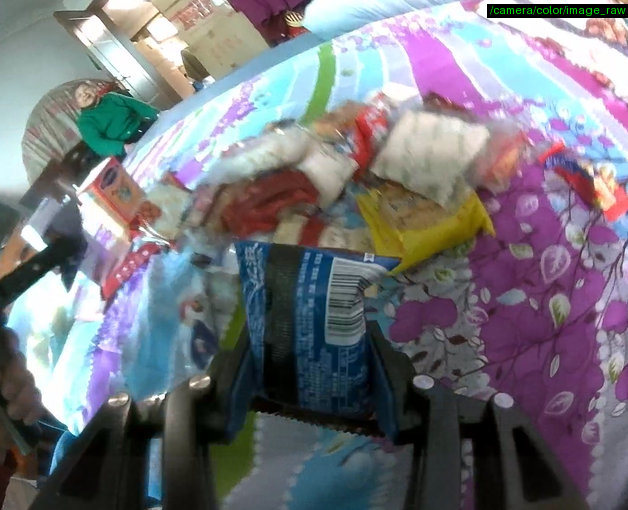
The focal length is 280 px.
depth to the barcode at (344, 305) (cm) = 9.3
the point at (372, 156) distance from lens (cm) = 22.4
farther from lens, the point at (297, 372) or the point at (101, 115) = point at (101, 115)
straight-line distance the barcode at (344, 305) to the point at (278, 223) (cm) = 14.0
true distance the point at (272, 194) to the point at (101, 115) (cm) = 193.8
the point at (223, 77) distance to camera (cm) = 102.7
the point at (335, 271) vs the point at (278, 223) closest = point at (335, 271)
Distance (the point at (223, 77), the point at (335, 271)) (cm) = 129.7
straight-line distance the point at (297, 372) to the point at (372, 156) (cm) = 18.8
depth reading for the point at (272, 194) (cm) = 23.3
